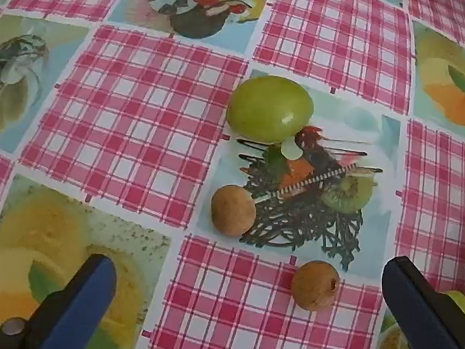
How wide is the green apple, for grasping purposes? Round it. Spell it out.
Two inches.
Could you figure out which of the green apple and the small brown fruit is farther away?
The green apple.
